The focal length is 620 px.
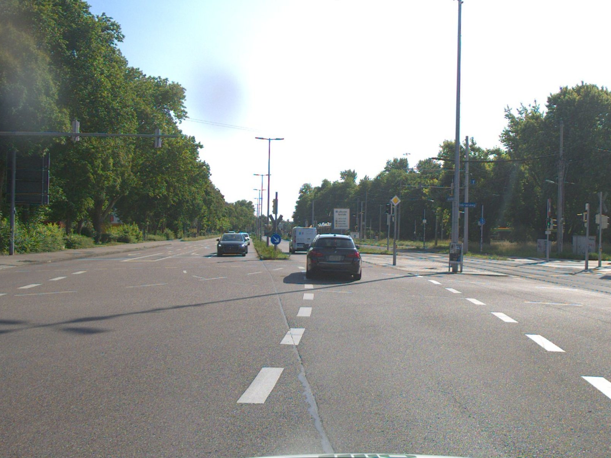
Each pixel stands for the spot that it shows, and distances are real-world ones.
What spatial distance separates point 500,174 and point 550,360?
6876cm

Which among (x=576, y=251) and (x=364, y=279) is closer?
(x=364, y=279)

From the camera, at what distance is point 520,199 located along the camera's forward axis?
73809 mm

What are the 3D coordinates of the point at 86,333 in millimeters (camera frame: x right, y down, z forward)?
(-3286, 1506, 9465)

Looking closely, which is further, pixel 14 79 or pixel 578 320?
pixel 14 79

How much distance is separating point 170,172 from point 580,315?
208 feet

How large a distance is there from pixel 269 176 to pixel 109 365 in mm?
42874

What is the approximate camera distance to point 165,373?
22.4 feet

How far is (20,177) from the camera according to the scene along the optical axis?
34299 mm

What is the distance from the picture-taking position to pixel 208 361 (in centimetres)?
745

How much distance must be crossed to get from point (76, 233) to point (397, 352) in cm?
5044

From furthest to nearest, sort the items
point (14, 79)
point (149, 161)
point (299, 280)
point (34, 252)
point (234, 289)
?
1. point (149, 161)
2. point (34, 252)
3. point (14, 79)
4. point (299, 280)
5. point (234, 289)

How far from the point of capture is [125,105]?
146 feet

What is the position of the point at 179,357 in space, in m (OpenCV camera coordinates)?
(-1.54, 1.50, 7.63)

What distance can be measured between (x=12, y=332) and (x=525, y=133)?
71.6 metres

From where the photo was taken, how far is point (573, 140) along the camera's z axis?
2677 inches

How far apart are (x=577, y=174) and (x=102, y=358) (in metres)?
69.3

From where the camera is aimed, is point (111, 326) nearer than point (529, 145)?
Yes

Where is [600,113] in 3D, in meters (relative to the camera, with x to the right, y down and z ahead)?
(32.95, -12.36, 67.49)

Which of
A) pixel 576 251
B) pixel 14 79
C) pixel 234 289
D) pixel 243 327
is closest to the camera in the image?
pixel 243 327

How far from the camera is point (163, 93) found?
65840mm

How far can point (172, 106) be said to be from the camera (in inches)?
2650

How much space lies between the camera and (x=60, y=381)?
6477 millimetres
